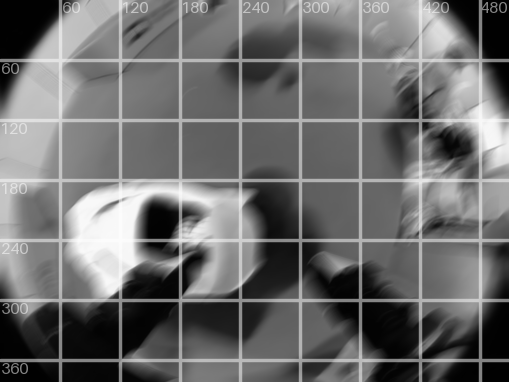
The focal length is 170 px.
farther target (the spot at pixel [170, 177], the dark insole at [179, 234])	spot at pixel [170, 177]
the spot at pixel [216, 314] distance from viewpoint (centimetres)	18.0
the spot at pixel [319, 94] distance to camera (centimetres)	21.5
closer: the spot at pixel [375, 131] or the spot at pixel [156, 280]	spot at pixel [156, 280]
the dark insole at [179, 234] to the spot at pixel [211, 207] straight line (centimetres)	7.6
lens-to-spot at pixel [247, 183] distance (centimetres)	19.9
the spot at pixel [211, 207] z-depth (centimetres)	10.1
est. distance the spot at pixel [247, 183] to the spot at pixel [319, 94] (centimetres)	18.2
